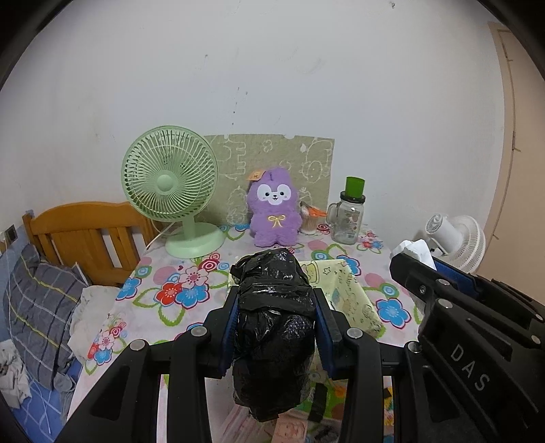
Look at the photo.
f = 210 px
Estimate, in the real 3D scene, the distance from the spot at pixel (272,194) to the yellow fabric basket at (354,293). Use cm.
That's roughly 34.4 centimeters.
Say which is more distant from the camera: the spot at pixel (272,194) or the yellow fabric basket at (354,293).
The spot at pixel (272,194) lies farther out.
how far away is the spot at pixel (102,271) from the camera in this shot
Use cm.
Roughly 67.9 centimeters from the viewpoint.
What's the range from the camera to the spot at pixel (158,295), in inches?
It's roughly 14.9 inches from the lens.
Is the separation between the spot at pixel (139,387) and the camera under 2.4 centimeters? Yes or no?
no
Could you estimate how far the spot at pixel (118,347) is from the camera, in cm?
Estimated at 25.3 centimeters.
